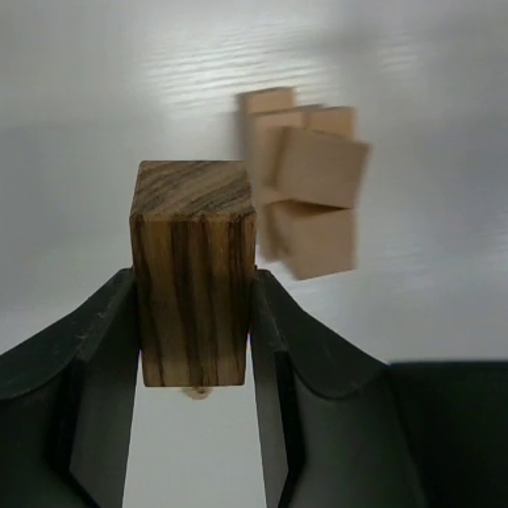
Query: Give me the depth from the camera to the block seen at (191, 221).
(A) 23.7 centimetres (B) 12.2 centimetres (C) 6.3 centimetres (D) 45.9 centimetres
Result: (B) 12.2 centimetres
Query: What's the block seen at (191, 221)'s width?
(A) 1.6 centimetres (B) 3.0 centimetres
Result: (B) 3.0 centimetres
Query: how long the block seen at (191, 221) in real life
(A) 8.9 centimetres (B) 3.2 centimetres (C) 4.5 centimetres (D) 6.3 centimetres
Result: (D) 6.3 centimetres
